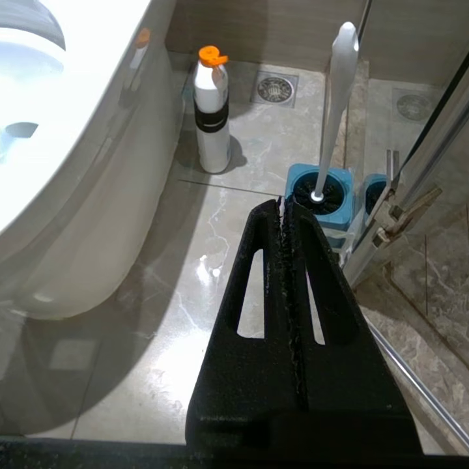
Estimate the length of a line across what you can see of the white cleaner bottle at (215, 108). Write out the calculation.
Real size ≈ 5.5 cm
Opposite edges: (195, 109), (228, 108)
Size in pixels = √((228 - 195)² + (109 - 108)²) = 33 px
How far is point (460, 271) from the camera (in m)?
0.713
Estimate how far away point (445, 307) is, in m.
0.685
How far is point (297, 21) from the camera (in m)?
0.871
